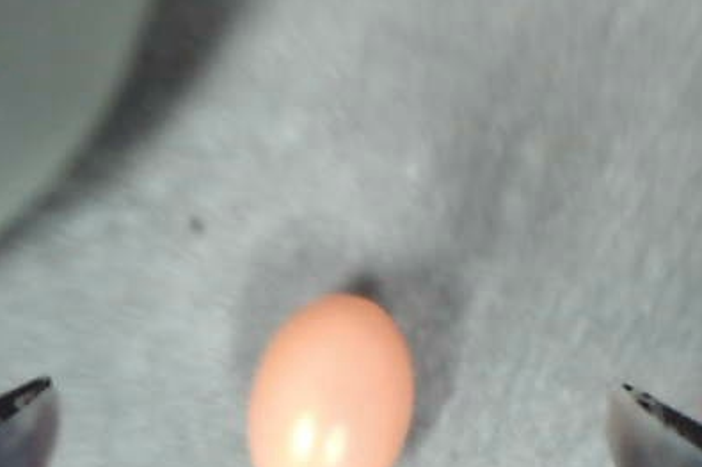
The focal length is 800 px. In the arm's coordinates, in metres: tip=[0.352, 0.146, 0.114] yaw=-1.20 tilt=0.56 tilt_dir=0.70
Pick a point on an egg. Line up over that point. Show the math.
Egg: pixel (333, 382)
Where the gripper would land: (403, 391)
Error right in the picture ≈ -0.016 m
Error up in the picture ≈ 0.002 m
Picture right, in the arm's axes = (cos(yaw), sin(yaw)) = (cos(-1.20), sin(-1.20)) = (0.362, -0.932)
Picture up, in the arm's axes = (-sin(yaw), cos(yaw)) = (0.932, 0.362)
Move = error right × picture right + error up × picture up = -0.016 × (0.362, -0.932) + 0.002 × (0.932, 0.362) = (-0.004, 0.016) m
New position = tip + move = (0.352, 0.146) + (-0.004, 0.016) = (0.348, 0.162) m
Length of the move = √((-0.004)² + 0.016²) = 0.016 m
Already lined up (within 0.02 m)? 0.016 < 0.02, so yes
